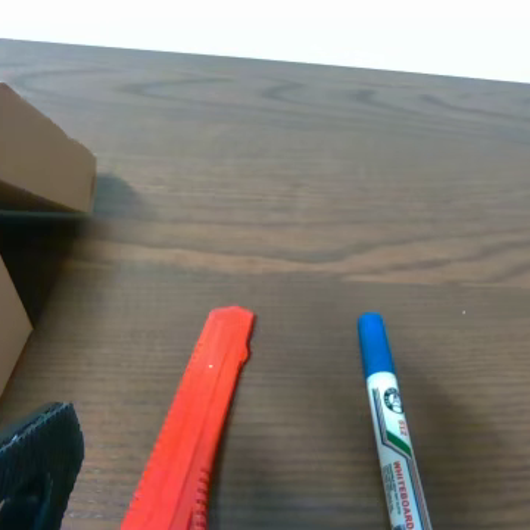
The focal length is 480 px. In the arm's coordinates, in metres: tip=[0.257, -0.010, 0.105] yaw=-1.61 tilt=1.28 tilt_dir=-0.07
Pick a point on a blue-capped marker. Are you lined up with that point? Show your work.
Blue-capped marker: at (370, 343)
Where the gripper would land if lowered vertically: below the picture
Error right in the picture ≈ 0.041 m
Error up in the picture ≈ 0.109 m
Picture right, in the arm's axes = (cos(yaw), sin(yaw)) = (cos(-1.61), sin(-1.61)) = (-0.039, -0.999)
Picture up, in the arm's axes = (-sin(yaw), cos(yaw)) = (0.999, -0.039)
Move = error right * picture right + error up * picture up = 0.041 * (-0.039, -0.999) + 0.109 * (0.999, -0.039) = (0.107, -0.045) m
Goal = tip + move = (0.257, -0.010) + (0.107, -0.045) = (0.364, -0.055) m
Distance to move = sqrt(0.107^2 + (-0.045)^2) = 0.116 m
Lined up (within 0.02 m)? 0.116 >= 0.02, so no
